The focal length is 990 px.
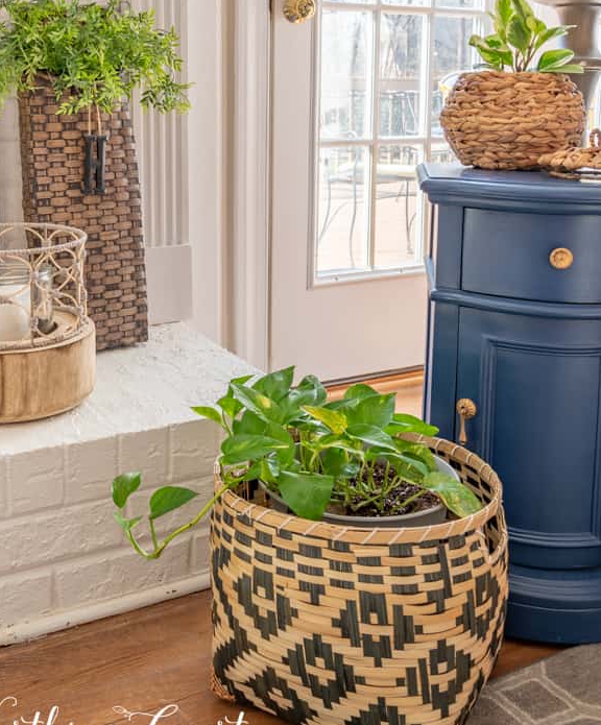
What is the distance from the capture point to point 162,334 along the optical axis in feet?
6.62

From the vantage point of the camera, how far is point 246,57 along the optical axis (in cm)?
234

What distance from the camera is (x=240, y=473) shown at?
4.47ft

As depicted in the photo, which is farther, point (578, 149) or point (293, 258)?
point (293, 258)

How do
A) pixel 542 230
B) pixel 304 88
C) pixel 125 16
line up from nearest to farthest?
1. pixel 542 230
2. pixel 125 16
3. pixel 304 88

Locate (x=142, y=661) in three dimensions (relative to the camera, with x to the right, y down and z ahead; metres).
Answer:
(-0.23, 0.44, 1.46)

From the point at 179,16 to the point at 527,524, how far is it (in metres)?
1.20

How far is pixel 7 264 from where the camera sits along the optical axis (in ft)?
5.17

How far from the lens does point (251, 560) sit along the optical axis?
1224 millimetres

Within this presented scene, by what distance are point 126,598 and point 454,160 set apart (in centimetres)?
159

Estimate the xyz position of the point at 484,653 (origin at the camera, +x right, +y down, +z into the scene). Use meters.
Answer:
(0.23, 0.36, 1.24)

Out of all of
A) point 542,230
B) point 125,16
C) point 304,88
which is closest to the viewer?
point 542,230

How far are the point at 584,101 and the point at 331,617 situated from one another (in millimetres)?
1113

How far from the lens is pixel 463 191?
147 centimetres

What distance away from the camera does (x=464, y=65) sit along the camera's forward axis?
2761mm

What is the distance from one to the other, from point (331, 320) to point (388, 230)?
310 mm

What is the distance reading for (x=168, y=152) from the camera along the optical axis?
80.5 inches

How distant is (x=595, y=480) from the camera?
4.94ft

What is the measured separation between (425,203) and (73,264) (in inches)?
55.1

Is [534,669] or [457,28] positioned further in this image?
[457,28]

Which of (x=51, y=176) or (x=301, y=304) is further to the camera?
(x=301, y=304)

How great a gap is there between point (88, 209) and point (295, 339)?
95 cm

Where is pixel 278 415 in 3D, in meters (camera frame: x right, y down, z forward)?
(-0.03, 0.07, 1.30)
